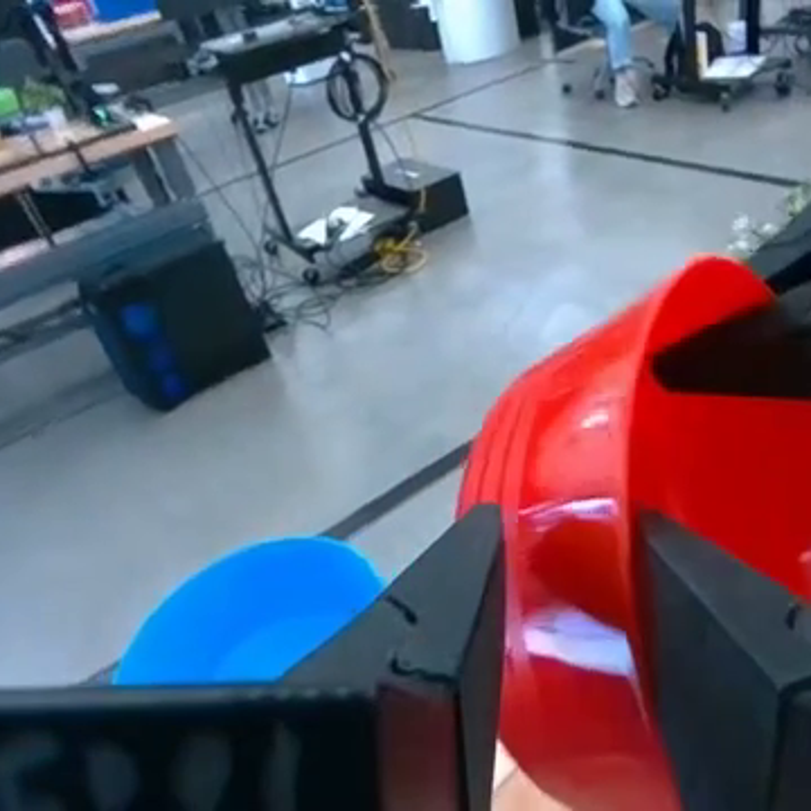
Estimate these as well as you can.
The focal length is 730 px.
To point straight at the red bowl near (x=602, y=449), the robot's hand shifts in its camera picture up.
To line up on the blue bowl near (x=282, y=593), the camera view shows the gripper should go down.
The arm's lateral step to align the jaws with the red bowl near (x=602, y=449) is 0.004m to the right.
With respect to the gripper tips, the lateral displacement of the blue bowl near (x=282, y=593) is 0.121m to the left.
